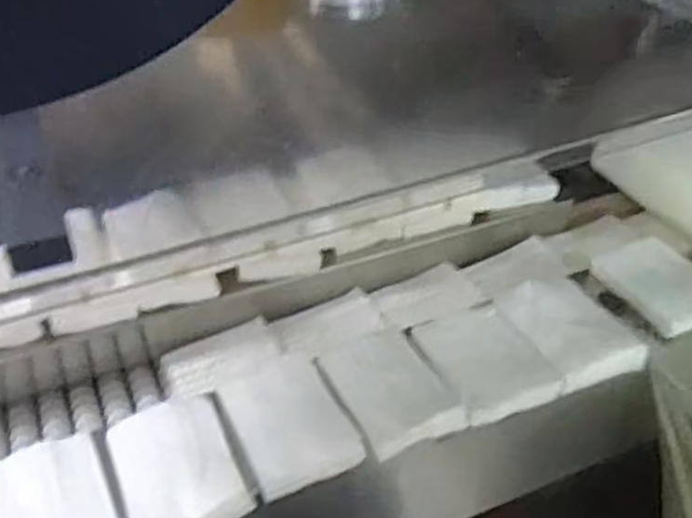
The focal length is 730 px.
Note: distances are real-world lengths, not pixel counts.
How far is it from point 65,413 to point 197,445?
0.198 meters

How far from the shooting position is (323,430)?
0.493 metres

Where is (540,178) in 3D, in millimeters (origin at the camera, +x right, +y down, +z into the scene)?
(194, -81, 748)

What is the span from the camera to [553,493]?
1.222 m

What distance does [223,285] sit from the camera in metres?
0.664

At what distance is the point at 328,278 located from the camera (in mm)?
694

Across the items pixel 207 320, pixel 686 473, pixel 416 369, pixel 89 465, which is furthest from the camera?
pixel 207 320

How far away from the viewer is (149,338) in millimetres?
708

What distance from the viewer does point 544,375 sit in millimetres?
552

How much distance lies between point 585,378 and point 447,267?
21.4cm

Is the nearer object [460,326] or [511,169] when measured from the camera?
[460,326]

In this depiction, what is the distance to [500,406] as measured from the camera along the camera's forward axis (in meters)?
0.530

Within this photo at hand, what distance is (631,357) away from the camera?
22.83 inches

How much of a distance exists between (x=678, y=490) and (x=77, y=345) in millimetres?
562

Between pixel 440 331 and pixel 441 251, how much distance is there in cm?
15.7

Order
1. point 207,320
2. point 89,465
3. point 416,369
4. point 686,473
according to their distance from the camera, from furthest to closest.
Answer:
point 207,320 → point 686,473 → point 416,369 → point 89,465

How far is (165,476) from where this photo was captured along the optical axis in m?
0.472

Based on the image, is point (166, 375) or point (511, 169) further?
point (511, 169)

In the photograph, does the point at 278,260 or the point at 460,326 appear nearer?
the point at 460,326

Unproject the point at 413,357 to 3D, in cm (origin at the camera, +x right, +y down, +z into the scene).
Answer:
(5.2, 7.7, 57.2)

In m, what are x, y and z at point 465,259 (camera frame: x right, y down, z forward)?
(0.121, 0.001, 0.751)

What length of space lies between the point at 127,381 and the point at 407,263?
29.2 centimetres

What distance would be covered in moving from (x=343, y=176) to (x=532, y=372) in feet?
0.948
